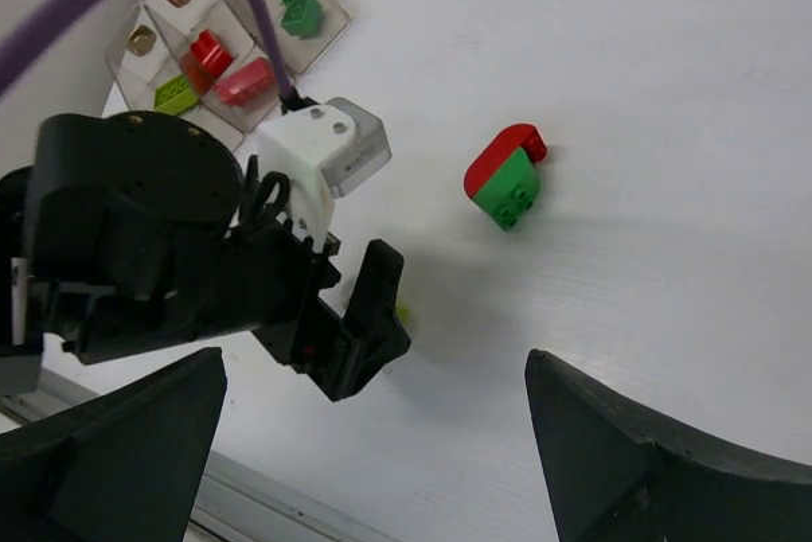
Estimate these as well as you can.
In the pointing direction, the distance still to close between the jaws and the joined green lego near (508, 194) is 193 millimetres.
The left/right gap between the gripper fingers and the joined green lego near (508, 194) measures 80 millimetres right.
